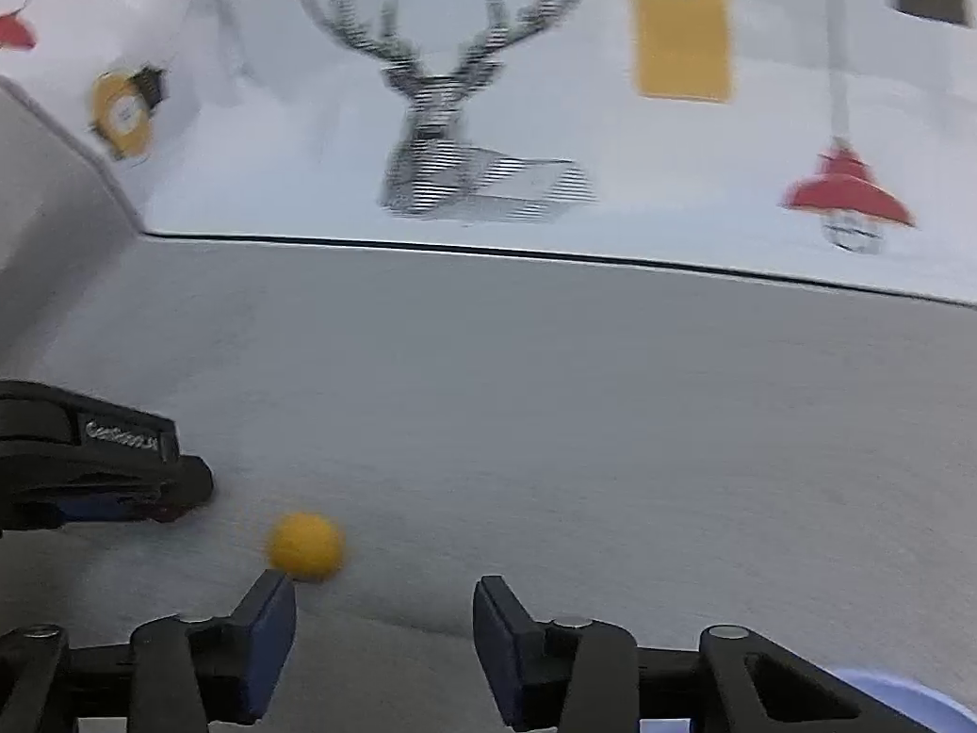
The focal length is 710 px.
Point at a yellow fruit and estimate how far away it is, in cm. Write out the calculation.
Position in the image: (304, 547)
Edges: (269, 541), (343, 551)
Apparent size = √((343 − 269)² + (551 − 541)²) = 75 px
Real size ≈ 2.8 cm
Depth = focal length × real size / apparent size = 710 × 2.8 / 75 = 26.5 cm
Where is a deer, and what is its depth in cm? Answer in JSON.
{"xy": [430, 169], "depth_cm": 40.7}
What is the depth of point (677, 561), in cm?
23.7
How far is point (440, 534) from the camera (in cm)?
26.6
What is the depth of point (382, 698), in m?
0.229
